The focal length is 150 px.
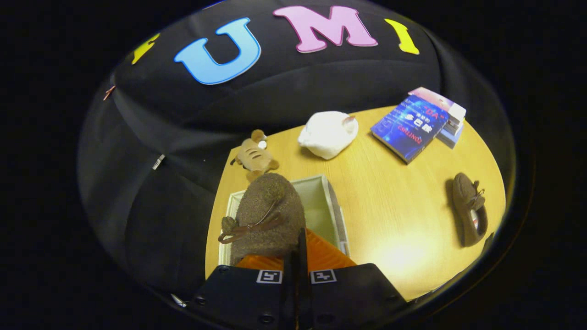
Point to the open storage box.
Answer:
(333, 206)

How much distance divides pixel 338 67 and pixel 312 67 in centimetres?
10.3

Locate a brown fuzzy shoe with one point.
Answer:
(268, 215)

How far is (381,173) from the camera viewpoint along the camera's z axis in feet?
1.185

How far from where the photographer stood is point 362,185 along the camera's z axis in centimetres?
36.3

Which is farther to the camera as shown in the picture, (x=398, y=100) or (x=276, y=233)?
(x=398, y=100)

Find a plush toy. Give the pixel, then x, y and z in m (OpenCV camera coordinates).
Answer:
(255, 156), at (-0.143, -0.056, 0.496)

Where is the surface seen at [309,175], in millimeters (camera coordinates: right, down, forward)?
(37, 17, 443)

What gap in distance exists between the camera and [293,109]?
600mm

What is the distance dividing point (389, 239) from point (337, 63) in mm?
672

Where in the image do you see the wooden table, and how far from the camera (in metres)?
[390,201], 0.308 metres

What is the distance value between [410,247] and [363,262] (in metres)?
0.116

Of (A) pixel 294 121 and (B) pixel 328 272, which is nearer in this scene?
(B) pixel 328 272

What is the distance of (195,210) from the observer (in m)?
0.727

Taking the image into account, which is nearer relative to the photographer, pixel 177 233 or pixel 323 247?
pixel 323 247

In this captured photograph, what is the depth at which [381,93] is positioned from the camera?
0.526 meters

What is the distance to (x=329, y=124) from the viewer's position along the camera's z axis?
0.379 meters

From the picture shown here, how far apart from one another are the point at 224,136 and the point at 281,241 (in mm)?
754

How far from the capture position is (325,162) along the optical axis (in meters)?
0.452

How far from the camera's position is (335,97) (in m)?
0.555

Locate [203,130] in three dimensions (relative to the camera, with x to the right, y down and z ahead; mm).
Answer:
(-484, -241, 648)
